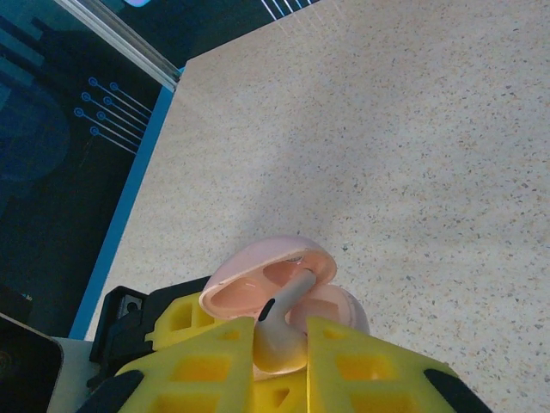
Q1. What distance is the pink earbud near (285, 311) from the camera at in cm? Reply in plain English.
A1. 9.4 centimeters.

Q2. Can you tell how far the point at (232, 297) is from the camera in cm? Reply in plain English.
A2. The depth is 11.3 centimeters.

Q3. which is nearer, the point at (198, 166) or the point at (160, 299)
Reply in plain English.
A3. That would be the point at (160, 299).

